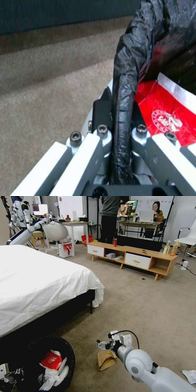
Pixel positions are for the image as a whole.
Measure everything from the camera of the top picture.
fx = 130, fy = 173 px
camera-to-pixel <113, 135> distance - 9.1 centimetres.
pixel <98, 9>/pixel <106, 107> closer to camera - Pixel <106, 107>.
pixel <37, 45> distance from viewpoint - 52.3 centimetres.
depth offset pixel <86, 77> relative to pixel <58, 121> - 9.4 centimetres.
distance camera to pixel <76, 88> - 49.9 centimetres.
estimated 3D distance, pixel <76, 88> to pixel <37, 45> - 20.2 centimetres.
